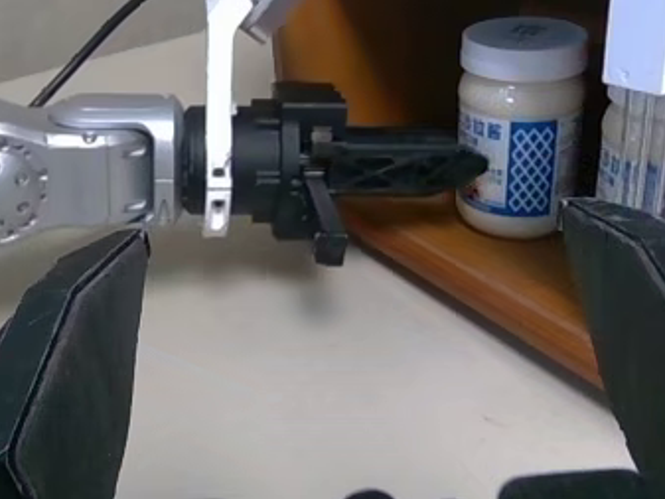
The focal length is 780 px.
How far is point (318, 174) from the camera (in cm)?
30.9
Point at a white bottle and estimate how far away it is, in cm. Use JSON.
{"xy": [523, 91], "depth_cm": 31.1}
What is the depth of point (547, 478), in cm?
6.3
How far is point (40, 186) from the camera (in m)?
0.287
